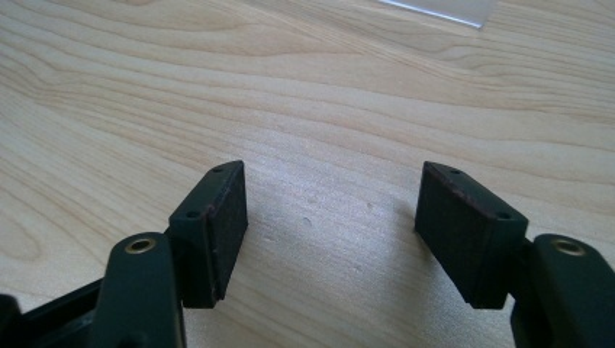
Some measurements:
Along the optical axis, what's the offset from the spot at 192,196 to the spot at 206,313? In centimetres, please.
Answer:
2.4 cm
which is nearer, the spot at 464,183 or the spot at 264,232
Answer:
the spot at 464,183
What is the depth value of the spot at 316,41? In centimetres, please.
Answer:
15.5 cm
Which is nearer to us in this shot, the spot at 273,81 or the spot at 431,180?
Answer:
the spot at 431,180
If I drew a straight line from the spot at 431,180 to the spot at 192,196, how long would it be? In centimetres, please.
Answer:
6.4 cm
